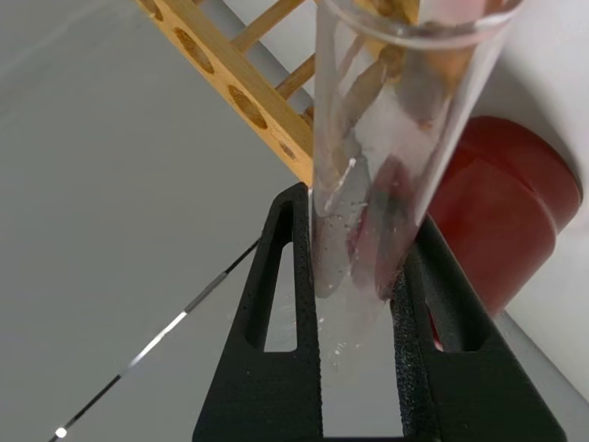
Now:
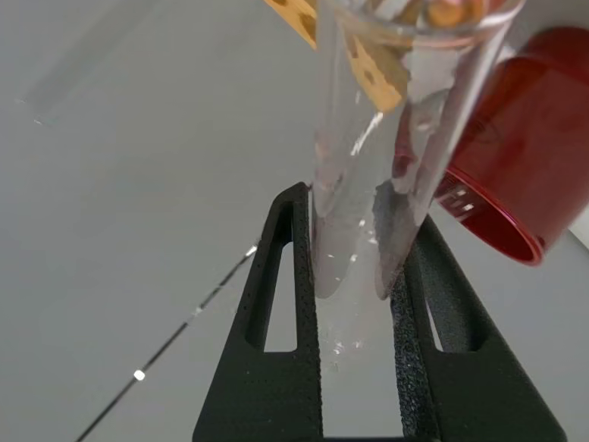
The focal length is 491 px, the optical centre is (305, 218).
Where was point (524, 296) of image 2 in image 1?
hidden
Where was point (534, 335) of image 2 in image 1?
hidden
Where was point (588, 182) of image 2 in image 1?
[514, 270]
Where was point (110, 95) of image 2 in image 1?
[50, 139]
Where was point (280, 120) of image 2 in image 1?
[225, 178]
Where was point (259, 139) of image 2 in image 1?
[203, 196]
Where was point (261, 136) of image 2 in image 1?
[205, 193]
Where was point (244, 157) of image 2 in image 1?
[185, 213]
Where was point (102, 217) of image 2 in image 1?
[27, 265]
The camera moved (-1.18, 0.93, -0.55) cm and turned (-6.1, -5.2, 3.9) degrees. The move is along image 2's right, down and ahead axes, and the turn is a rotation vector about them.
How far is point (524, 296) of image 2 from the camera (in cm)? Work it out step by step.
In image 1: hidden, so can't triangulate
Depth ~ 43.9 cm
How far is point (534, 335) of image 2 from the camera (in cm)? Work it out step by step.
In image 1: hidden, so can't triangulate
Depth ~ 44.2 cm
